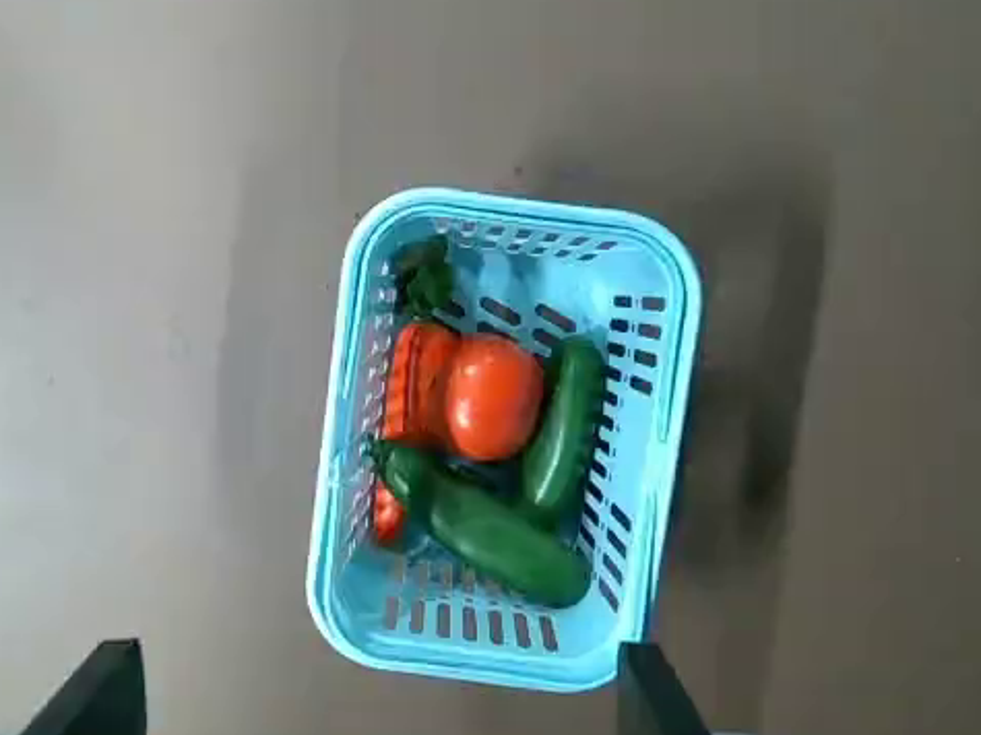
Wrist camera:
Q1. Along the approach axis only, how far from the fingertips to the tomato @ (490, 397)? Give it in centimetres. Just the number.
A1. 37.3

Q2. Relative to the gripper's current aim, how far over and up or down is the light-blue shopping basket @ (521, 211)? Give it in centimetres. Just the number. Use signs: + is right and up.
A2. (5.7, 10.7)

Q3. For the next grasp on the tomato @ (490, 397), shift left or shift right?
A3. right

Q4. Would moving the gripper 60 centimeters in its pointing direction leave it still before the light-blue shopping basket @ (521, 211)? Answer yes or no.
A4. No

